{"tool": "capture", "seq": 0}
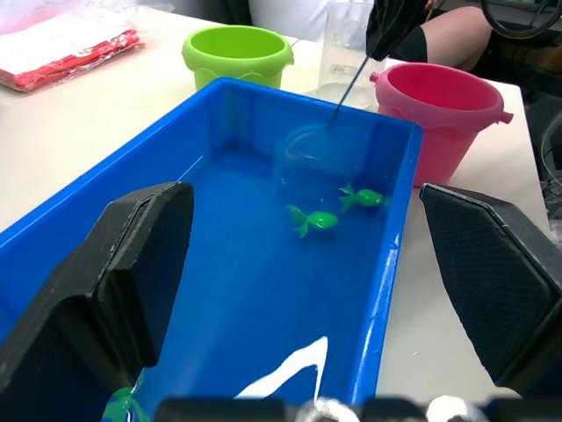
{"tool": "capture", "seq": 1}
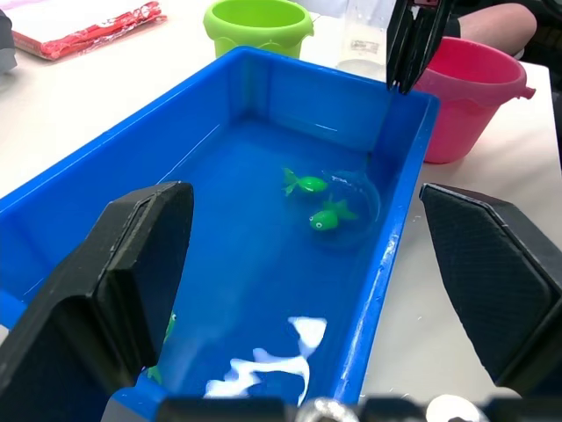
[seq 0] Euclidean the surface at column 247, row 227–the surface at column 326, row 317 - 3.6 inches
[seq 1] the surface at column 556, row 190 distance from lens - 12.5 inches
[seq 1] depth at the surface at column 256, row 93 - 12.4 inches
